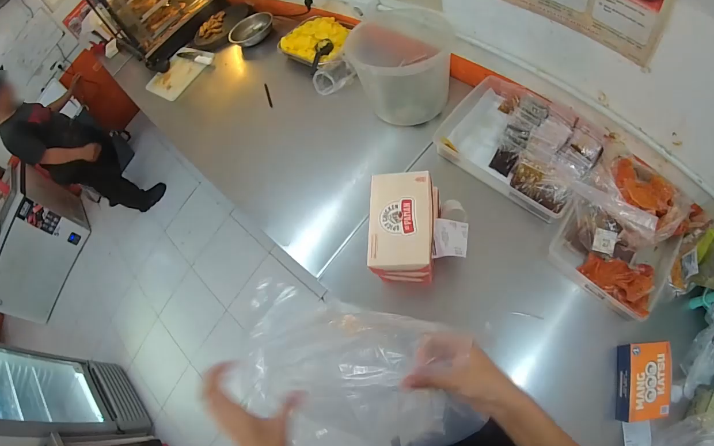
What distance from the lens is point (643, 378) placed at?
1.594ft

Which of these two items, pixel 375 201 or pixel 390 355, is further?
pixel 375 201

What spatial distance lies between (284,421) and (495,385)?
0.829 feet

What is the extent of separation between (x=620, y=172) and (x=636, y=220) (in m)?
0.123

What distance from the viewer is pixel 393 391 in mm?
385

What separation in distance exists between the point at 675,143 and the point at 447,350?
687 mm

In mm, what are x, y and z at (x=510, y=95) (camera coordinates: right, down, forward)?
(398, -353, 844)

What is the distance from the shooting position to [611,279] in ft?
2.015

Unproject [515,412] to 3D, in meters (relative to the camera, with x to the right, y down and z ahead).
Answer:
(0.169, 0.208, 0.319)

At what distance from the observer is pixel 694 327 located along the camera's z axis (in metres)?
0.515

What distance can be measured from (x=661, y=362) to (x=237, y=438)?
0.784m

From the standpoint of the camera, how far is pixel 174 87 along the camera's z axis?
130.7cm

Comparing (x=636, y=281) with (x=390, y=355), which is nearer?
(x=390, y=355)

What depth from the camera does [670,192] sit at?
1.923 ft

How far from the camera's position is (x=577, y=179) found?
671 mm

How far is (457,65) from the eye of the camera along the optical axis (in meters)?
0.929

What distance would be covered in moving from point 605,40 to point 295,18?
3.663 ft

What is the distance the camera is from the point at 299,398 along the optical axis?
1.246 ft

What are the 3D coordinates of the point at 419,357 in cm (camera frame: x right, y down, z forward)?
(6.8, 15.0, 37.3)

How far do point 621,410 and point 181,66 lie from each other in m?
1.931
